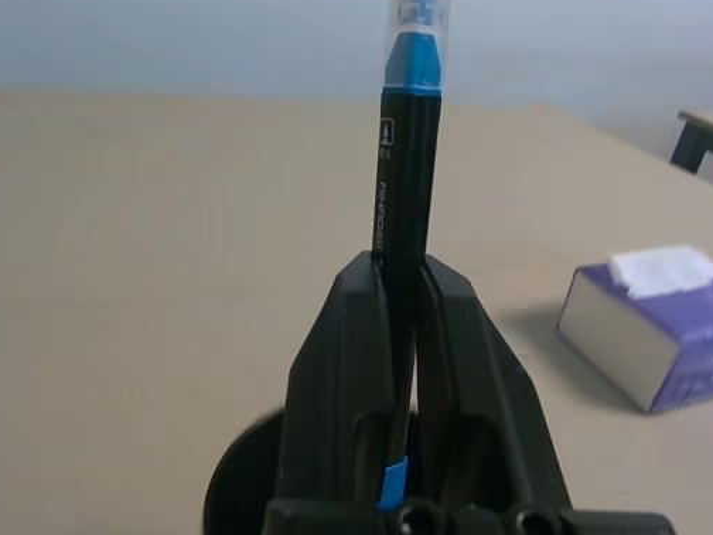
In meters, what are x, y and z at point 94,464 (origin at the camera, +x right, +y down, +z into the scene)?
(-0.136, 0.102, 0.288)

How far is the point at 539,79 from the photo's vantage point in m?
1.18

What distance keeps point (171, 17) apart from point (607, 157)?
0.70m

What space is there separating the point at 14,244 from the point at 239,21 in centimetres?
59.7

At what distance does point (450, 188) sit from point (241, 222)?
25.0cm

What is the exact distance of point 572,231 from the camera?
22.96 inches

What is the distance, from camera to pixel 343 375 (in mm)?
85

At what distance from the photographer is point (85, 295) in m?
0.41

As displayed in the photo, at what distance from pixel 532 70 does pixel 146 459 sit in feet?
3.65

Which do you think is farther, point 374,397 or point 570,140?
point 570,140

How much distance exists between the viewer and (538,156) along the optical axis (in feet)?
2.51

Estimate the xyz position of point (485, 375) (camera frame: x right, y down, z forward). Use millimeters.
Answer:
(20, 17, 89)

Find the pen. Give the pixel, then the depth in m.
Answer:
[403, 128], 0.114 m

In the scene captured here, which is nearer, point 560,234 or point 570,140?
point 560,234

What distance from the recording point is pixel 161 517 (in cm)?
26.9

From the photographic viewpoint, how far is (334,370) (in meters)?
0.09

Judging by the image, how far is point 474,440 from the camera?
8.3 cm

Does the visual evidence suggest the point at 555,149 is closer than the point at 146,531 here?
No
